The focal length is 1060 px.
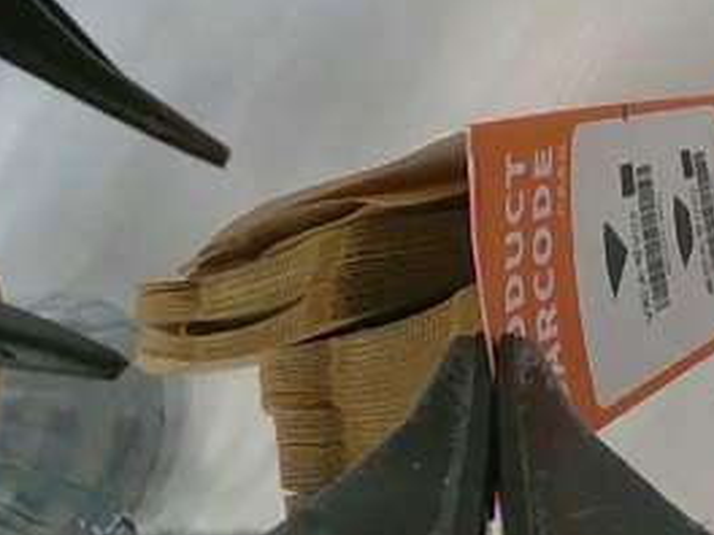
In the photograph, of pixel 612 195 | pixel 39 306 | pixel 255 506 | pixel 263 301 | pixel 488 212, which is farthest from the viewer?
pixel 39 306

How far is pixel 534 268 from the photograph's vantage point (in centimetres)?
15.4

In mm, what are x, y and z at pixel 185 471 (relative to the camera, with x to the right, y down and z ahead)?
(-62, 75, 413)

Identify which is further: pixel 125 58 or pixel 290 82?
pixel 125 58

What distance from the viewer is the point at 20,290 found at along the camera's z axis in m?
0.48

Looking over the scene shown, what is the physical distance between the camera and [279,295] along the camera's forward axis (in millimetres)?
192

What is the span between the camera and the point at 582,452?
0.10m

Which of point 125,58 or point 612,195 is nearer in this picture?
point 612,195

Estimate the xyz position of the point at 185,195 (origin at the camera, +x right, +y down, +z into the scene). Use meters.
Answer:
(-0.069, -0.030, 0.454)

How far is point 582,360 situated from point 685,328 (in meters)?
0.04

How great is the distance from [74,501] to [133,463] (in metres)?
0.02

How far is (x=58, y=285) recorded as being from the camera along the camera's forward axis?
0.47 m

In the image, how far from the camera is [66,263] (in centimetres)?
47.6

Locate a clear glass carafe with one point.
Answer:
(74, 436)

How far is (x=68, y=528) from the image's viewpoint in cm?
38.4

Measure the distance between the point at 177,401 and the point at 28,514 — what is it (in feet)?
0.23

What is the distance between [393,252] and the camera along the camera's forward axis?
7.23 inches

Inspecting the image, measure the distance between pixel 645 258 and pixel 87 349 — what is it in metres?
0.12
